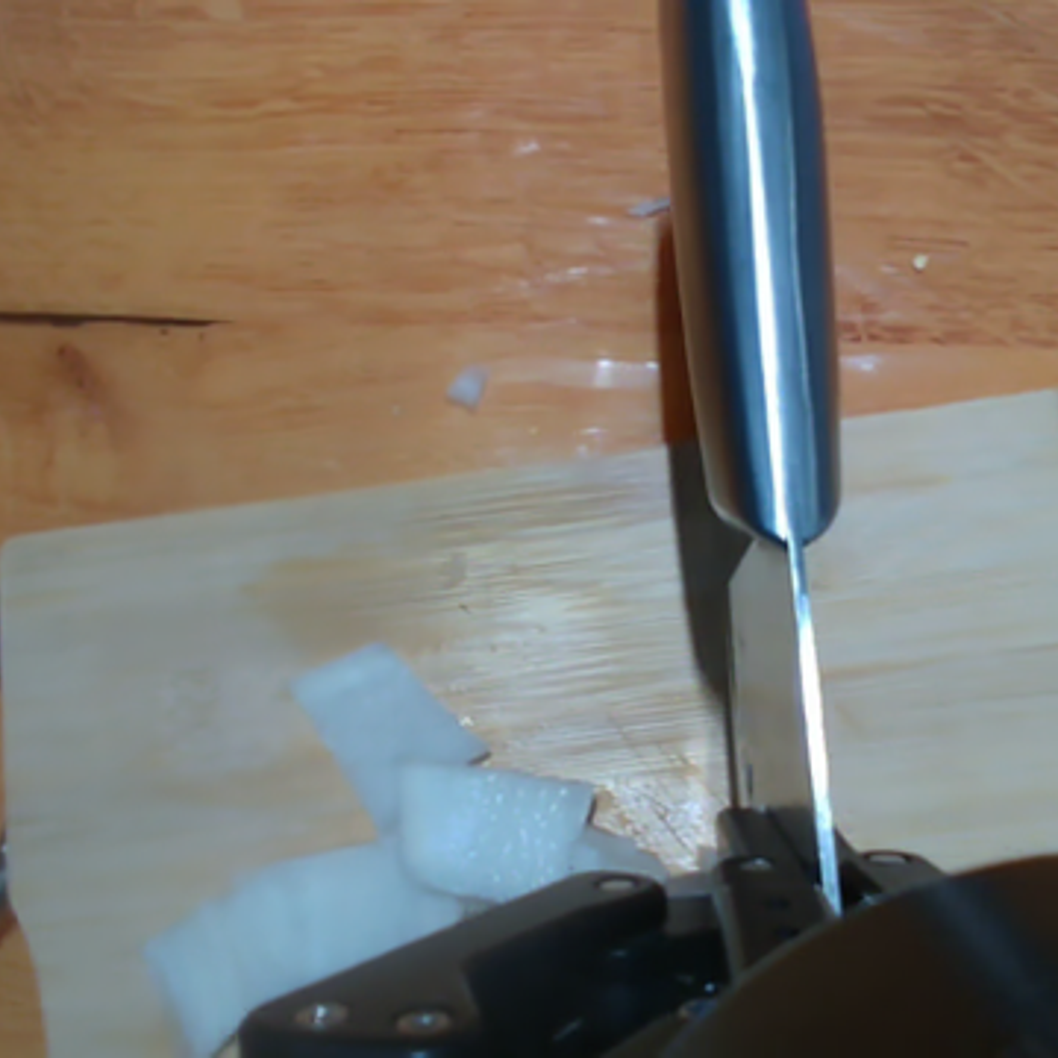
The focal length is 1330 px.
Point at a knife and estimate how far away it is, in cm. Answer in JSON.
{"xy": [742, 54], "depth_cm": 17.6}
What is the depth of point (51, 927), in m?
0.28
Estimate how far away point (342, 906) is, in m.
0.26
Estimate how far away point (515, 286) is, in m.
0.32
